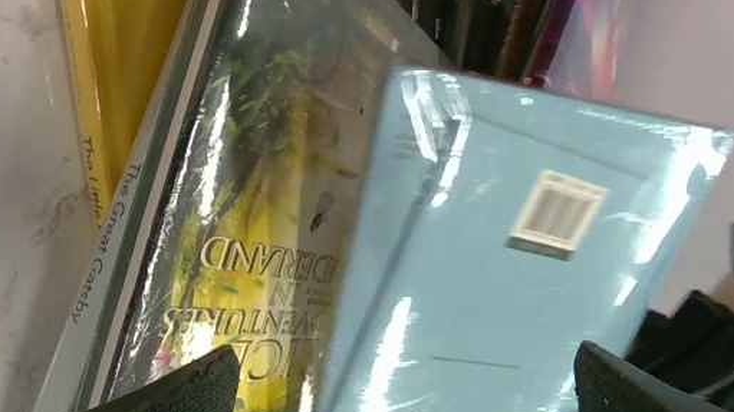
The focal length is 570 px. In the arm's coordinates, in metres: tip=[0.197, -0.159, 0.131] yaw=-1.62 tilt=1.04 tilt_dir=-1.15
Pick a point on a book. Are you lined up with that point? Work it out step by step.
Book: pixel (525, 217)
Going straight down, the gripper lands at: (212, 273)
Gap right in the picture ~ 0.080 m
Gap up in the picture ~ 0.010 m
Picture right, in the arm's axes = (cos(yaw), sin(yaw)) = (cos(-1.62), sin(-1.62)) = (-0.049, -0.999)
Picture up, in the arm's axes = (-sin(yaw), cos(yaw)) = (0.999, -0.049)
Move = gap right * picture right + gap up * picture up = 0.080 * (-0.049, -0.999) + 0.010 * (0.999, -0.049) = (0.006, -0.080) m
New position = tip + move = (0.197, -0.159) + (0.006, -0.080) = (0.203, -0.239) m
Length of the move = sqrt(0.006**2 + (-0.080)**2) = 0.080 m
Lined up (within 0.02 m)? 0.080 >= 0.02, so no
